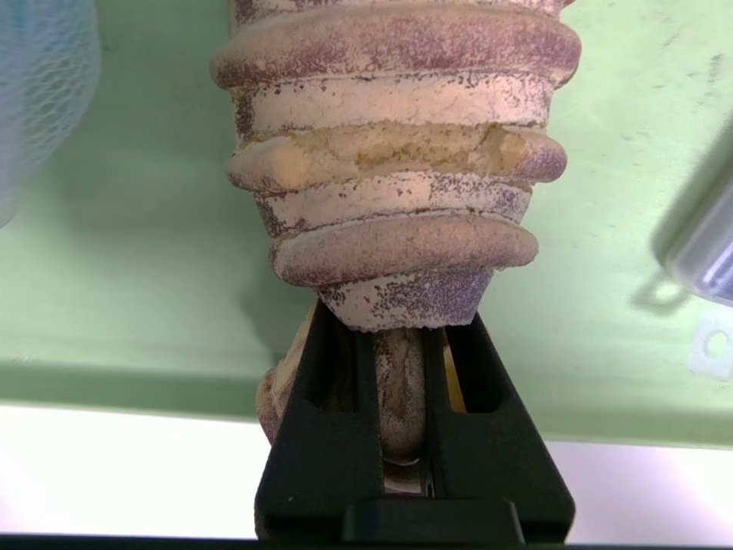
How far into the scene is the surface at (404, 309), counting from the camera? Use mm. Maybe 86 mm.
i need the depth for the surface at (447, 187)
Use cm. 7.9 cm, roughly.
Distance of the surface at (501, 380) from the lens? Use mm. Maybe 87 mm.
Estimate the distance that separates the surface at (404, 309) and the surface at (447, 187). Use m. About 0.022 m.
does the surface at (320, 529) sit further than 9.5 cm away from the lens No
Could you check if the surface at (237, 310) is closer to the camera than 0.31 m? Yes
